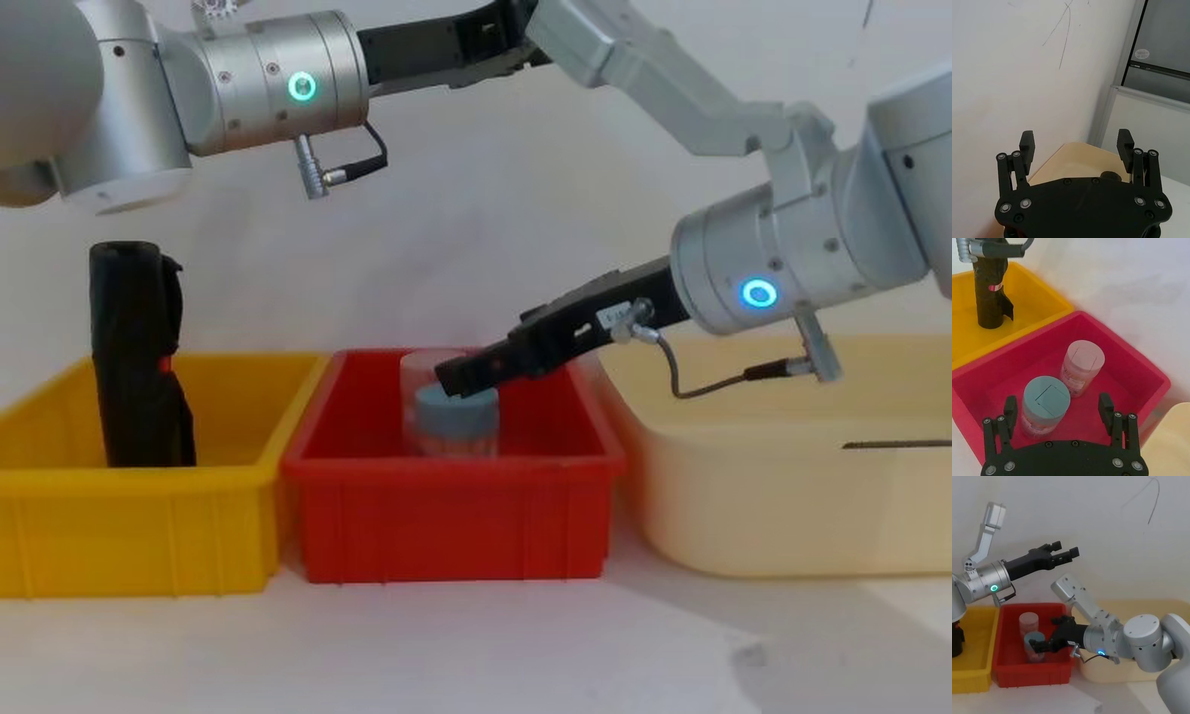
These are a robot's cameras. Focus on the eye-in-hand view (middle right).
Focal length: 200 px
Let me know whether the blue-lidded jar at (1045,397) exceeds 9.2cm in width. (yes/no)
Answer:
No.
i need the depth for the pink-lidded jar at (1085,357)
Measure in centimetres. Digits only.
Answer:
24.3
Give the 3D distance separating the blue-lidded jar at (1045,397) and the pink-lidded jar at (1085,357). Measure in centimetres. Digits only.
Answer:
7.7
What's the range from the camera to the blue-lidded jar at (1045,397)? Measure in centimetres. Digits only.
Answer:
19.9
